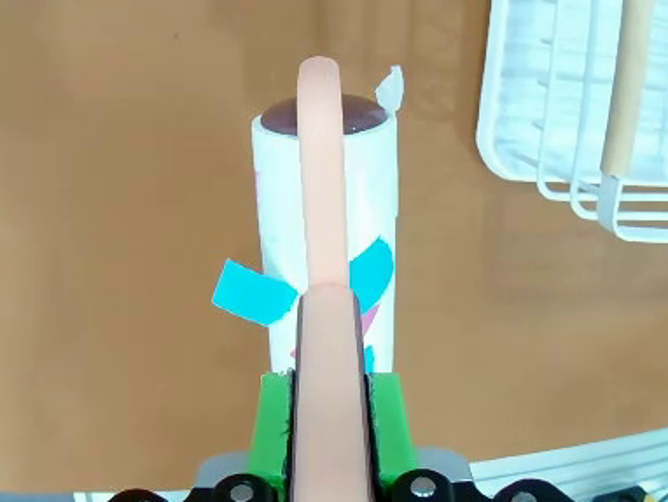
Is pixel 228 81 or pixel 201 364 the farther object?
pixel 201 364

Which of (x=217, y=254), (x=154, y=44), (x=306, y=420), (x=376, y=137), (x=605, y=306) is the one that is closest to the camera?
(x=306, y=420)

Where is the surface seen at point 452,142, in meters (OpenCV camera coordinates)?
(0.077, -0.070, 0.403)

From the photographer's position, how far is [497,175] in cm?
41.6

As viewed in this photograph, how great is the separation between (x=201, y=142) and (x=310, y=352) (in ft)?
0.846

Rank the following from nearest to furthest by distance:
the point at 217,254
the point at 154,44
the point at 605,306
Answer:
1. the point at 154,44
2. the point at 217,254
3. the point at 605,306

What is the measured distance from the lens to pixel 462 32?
0.377 metres

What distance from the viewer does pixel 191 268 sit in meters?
0.400

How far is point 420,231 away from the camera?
424 millimetres

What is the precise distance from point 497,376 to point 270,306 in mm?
345

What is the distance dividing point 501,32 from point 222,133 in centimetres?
18.1

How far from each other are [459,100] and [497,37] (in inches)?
1.88

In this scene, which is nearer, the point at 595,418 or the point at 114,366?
the point at 114,366

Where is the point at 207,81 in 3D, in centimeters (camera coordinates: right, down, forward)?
(-7.4, -9.9, 35.6)

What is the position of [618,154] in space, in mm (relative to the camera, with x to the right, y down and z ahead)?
(129, -43, 267)

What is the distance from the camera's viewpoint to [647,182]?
0.436 m

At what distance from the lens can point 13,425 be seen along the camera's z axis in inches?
16.45

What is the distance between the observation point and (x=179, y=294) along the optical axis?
15.95 inches

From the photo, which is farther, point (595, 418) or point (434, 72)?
point (595, 418)

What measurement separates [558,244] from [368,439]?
0.372 metres

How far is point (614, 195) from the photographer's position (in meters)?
0.280

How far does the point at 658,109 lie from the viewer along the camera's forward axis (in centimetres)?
41.9

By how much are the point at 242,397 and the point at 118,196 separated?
17.1 cm
